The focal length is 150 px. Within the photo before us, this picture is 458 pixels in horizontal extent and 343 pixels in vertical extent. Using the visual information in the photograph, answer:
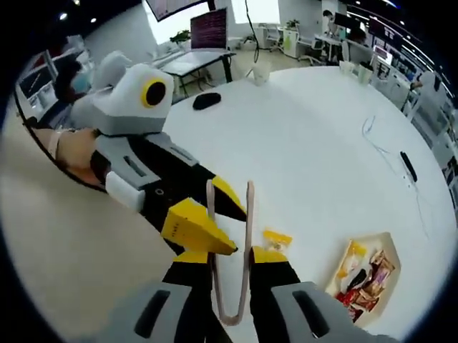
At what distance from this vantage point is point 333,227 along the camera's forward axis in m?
0.23

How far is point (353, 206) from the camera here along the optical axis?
23.8 cm

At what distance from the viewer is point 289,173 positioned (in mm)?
301

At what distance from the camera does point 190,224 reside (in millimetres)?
83

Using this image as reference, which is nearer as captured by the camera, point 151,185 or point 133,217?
point 151,185

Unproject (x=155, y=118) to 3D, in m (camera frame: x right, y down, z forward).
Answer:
(-0.074, -0.057, 0.127)

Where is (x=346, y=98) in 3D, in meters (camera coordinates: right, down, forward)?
(0.465, -0.316, 0.416)

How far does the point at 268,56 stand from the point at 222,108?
3.49 meters

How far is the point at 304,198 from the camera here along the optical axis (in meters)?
0.27

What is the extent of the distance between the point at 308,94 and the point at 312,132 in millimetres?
221

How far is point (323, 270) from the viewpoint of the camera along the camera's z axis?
0.636 ft

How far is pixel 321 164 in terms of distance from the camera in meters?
0.30

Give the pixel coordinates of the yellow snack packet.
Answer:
[276, 239]

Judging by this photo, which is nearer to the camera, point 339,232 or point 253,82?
point 339,232

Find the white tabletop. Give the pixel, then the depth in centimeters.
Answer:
(308, 150), 32.2 centimeters

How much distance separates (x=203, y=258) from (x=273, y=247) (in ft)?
0.59

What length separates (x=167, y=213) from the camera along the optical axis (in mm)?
84

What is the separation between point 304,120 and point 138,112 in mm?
409

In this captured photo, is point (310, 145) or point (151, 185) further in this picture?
point (310, 145)
